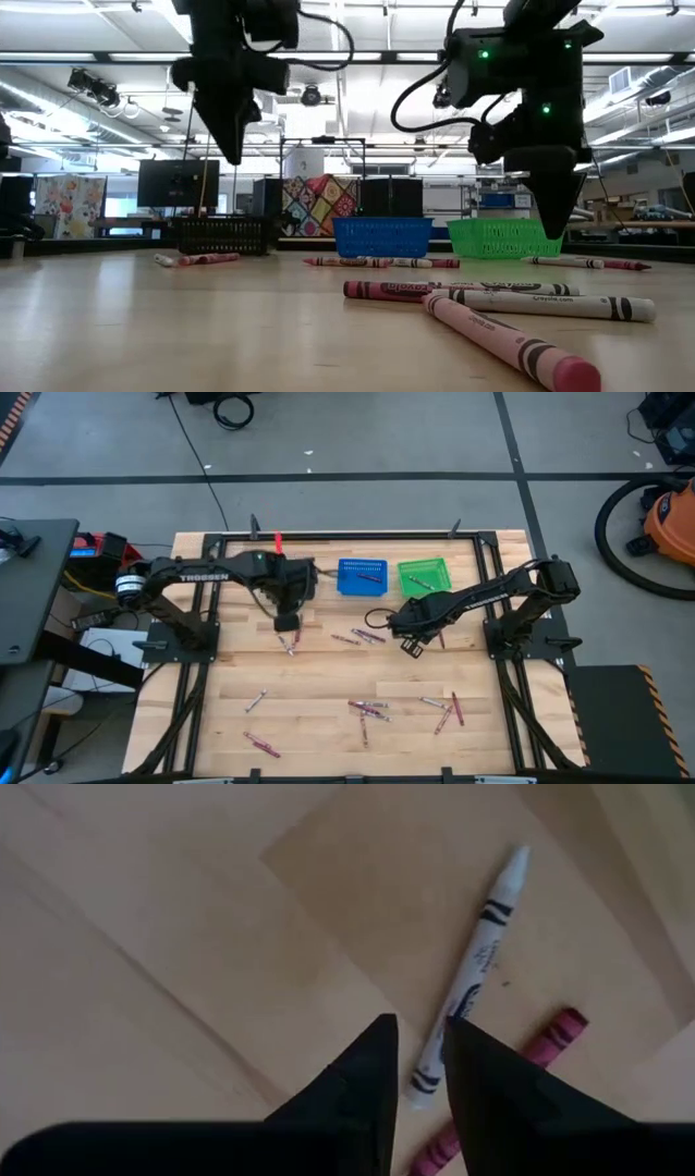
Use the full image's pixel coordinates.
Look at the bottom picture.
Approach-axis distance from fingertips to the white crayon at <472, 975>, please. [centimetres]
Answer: 3.1
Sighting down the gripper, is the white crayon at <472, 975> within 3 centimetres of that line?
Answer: Yes
